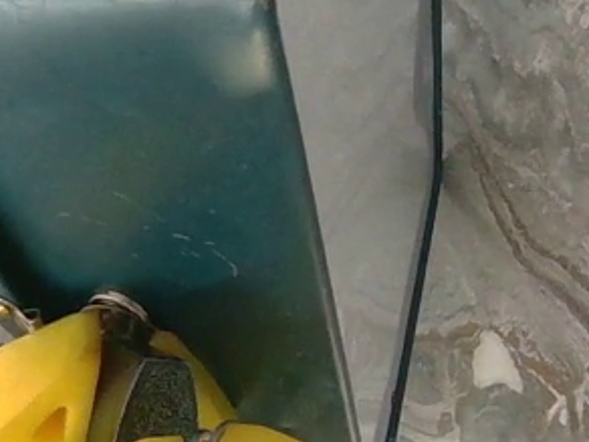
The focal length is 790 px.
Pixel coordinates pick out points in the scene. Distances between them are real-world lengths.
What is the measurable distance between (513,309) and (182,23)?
181 mm

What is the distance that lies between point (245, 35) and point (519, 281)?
174mm

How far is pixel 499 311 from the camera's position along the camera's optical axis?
0.246 meters

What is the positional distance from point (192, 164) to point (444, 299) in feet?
0.596

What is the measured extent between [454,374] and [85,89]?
199 millimetres

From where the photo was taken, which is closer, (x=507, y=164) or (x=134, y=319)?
(x=134, y=319)

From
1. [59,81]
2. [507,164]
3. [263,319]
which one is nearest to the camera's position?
[59,81]

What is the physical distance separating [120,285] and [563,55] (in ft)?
0.478

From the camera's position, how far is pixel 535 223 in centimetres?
23.1

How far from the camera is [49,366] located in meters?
0.130

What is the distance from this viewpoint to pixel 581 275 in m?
0.217

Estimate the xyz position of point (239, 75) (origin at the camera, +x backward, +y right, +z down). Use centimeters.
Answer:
(-8.7, -0.6, -1.6)

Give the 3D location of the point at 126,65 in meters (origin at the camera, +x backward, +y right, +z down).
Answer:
(-0.089, -0.019, -0.018)

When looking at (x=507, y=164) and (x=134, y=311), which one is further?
(x=507, y=164)

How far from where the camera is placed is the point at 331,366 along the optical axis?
0.442ft

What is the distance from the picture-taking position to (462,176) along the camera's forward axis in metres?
0.259

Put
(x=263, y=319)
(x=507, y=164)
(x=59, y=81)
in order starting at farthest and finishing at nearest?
(x=507, y=164)
(x=263, y=319)
(x=59, y=81)

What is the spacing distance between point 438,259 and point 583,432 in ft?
0.242

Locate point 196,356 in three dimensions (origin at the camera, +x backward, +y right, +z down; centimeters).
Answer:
(-14.4, -1.8, 2.4)

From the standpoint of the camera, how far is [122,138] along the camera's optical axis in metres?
0.100

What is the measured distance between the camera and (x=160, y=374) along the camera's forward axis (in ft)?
0.432

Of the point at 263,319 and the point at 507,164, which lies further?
the point at 507,164

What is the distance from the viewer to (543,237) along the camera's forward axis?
22.9 centimetres
